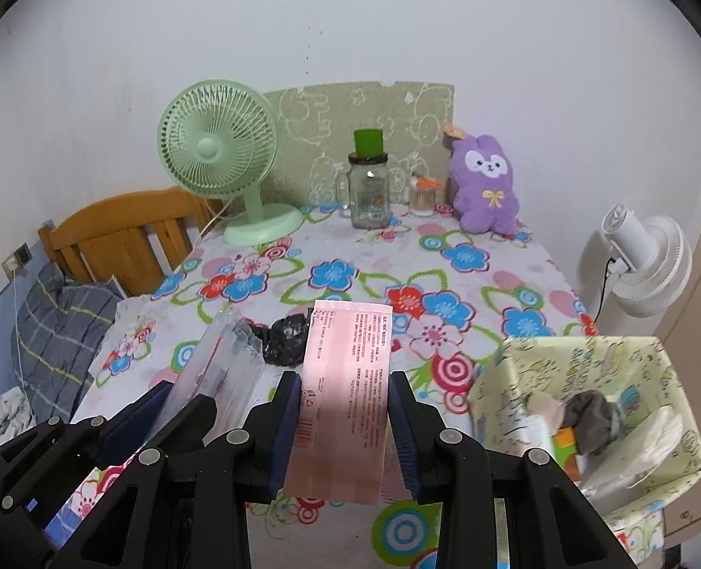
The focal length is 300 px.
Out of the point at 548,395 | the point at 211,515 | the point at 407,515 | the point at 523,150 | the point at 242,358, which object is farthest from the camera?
the point at 523,150

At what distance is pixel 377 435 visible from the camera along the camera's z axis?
0.349ft

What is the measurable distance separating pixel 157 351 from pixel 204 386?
0.941 feet

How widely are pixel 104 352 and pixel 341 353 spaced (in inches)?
23.87

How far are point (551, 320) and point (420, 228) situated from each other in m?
0.30

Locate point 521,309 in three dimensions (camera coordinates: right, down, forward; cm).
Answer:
(23.1, 3.1, 35.5)

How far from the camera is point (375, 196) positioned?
51.7cm

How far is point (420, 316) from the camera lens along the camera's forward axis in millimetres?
360

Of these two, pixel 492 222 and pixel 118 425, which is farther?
pixel 492 222

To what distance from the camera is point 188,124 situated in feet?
1.21

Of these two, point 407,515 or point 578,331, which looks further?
point 578,331

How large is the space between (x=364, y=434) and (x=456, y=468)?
5.2 centimetres

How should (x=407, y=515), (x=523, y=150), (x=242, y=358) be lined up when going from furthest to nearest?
1. (x=523, y=150)
2. (x=407, y=515)
3. (x=242, y=358)

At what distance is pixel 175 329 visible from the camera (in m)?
0.37

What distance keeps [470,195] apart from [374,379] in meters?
0.49

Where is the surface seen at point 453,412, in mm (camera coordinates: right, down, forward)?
(99, 120, 251)

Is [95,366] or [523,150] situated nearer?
[95,366]

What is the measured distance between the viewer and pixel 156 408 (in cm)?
10.7

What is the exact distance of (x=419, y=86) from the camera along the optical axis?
0.50 meters

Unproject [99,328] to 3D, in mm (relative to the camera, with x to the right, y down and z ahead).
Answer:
(-750, 116, 651)

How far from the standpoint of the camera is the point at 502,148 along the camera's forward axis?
555 millimetres

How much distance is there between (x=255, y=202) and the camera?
56.4 cm

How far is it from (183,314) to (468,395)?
1.289ft
